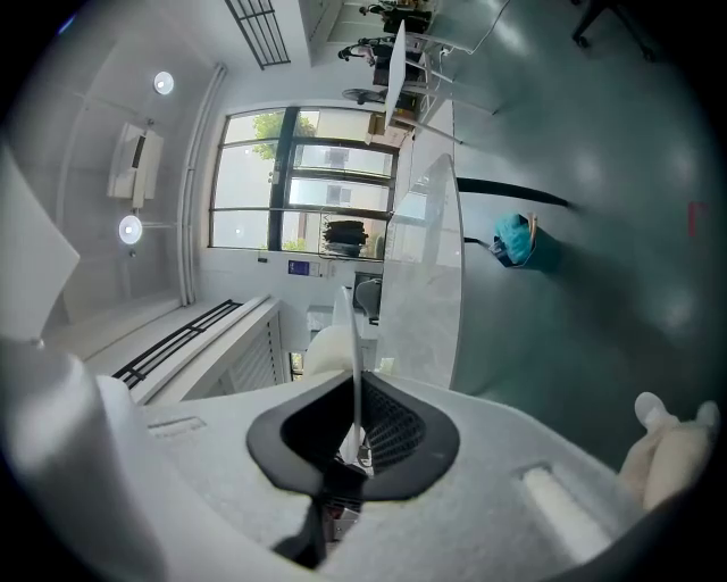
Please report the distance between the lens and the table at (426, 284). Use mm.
448 millimetres
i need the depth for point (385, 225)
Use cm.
364.8 centimetres
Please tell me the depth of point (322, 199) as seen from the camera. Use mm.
3418 millimetres
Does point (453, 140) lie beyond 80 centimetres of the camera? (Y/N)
Y
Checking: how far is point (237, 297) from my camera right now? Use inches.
140.5 inches
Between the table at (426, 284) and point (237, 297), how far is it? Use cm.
438.1 centimetres
